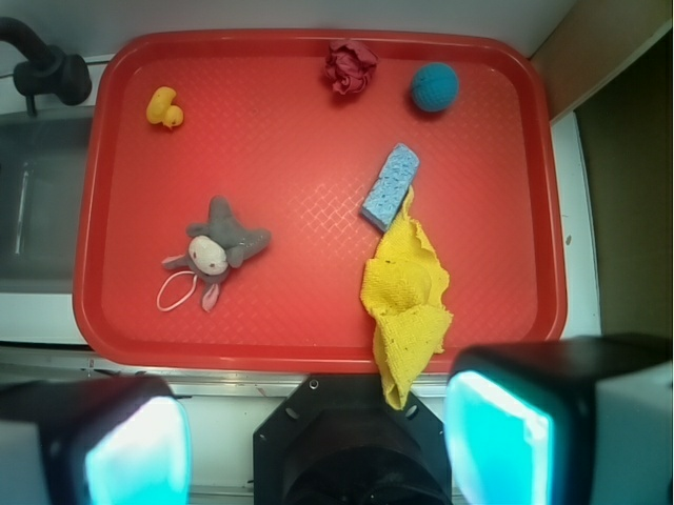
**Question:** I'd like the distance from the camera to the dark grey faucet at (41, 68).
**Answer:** Around 284 millimeters.

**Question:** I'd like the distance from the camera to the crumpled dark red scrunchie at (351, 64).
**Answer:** Around 288 millimeters.

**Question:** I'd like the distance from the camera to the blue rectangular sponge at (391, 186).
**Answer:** Around 289 millimeters.

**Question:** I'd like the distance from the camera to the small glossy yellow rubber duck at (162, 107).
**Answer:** Around 294 millimeters.

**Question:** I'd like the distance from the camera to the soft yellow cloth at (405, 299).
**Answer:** Around 278 millimeters.

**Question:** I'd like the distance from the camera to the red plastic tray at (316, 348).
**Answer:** Around 291 millimeters.

